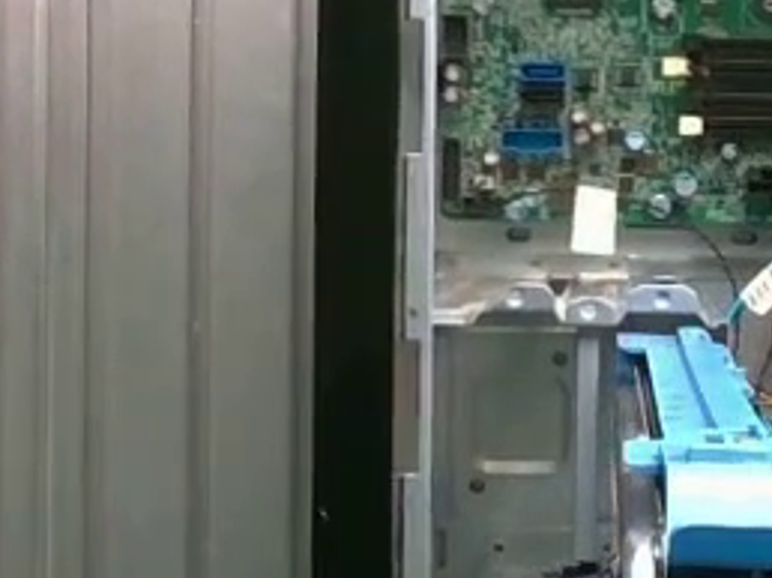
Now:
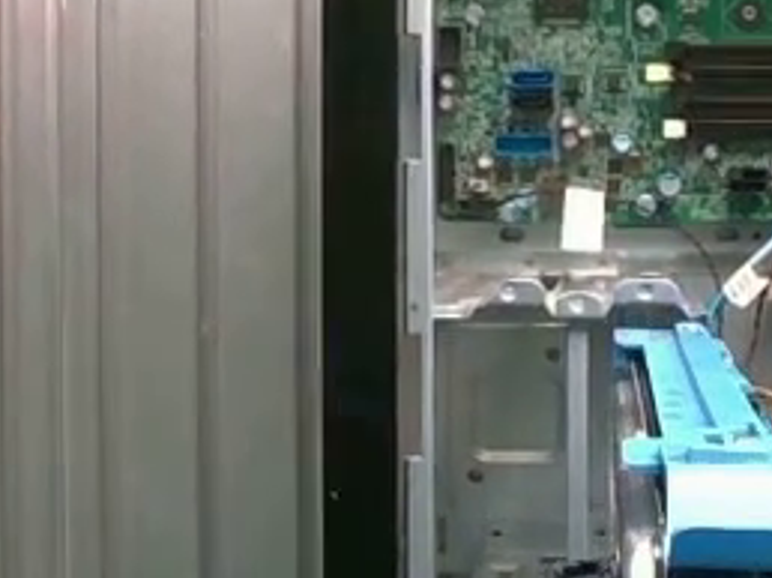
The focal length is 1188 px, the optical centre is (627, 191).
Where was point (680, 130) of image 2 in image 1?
[697, 127]
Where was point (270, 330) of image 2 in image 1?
[265, 331]
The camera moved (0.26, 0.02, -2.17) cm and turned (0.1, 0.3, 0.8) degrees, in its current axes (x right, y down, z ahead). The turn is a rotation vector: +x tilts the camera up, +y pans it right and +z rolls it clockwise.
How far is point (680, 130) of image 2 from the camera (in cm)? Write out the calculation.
In image 1: (697, 127)
Lens distortion: small
Corrected for the turn = (697, 127) rotated by (-0.1, -0.3, -0.8) degrees = (690, 128)
Shift in x = 690 - 680 = 10 px
Pixels from centre = 690 - 627 = 63 px
Depth = (focal length * move right - pixels from centre * move ahead) / shift = (1188 * 0.26 - 63 * (-2.17)) / 10 = (308.88 - (-136.71)) / 10 = 445.59 / 10 = 44.6 cm
